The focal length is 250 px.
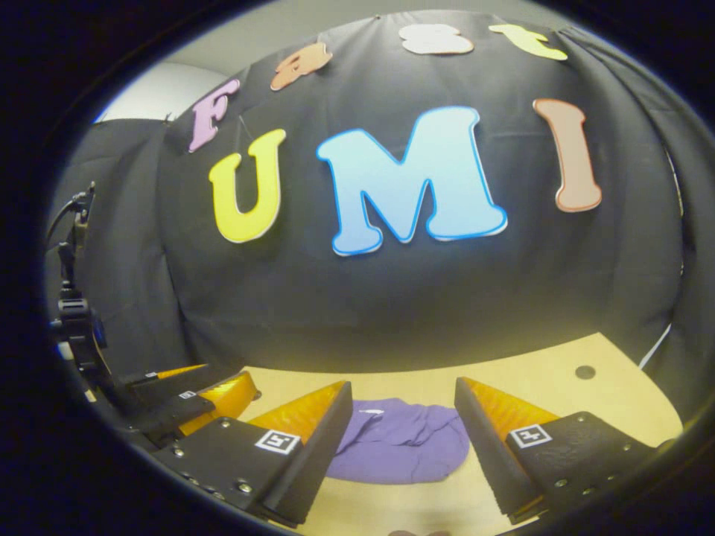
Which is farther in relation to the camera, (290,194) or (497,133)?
(290,194)

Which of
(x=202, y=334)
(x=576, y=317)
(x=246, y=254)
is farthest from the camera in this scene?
(x=202, y=334)

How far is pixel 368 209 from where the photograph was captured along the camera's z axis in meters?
0.468

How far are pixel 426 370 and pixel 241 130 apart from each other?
0.940 m

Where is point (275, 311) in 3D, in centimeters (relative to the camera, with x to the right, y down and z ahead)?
(-22.7, 13.1, 62.0)

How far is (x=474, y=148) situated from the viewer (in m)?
0.360

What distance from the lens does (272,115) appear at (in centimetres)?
51.1

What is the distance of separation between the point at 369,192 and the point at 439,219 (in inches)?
6.04

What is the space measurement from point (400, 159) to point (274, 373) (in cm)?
77.0

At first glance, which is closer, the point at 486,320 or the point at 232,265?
the point at 486,320

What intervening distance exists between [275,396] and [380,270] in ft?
1.638

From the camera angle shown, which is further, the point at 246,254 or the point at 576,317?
the point at 246,254

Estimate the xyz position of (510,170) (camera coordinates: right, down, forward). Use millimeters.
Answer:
(284, -220, 355)

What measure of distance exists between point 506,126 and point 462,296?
42.6 centimetres

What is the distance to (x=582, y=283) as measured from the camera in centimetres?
36.7

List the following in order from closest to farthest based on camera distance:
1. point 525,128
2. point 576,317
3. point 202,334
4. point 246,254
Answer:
point 525,128
point 576,317
point 246,254
point 202,334

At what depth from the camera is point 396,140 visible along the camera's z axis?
0.419 meters

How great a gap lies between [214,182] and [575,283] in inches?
40.54

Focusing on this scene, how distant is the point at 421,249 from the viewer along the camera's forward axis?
1.480ft

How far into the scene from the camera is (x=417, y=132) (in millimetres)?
397

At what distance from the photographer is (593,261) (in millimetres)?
345

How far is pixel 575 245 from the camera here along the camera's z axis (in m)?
0.352

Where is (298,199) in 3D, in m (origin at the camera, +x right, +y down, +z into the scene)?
(-0.140, -0.176, 0.520)
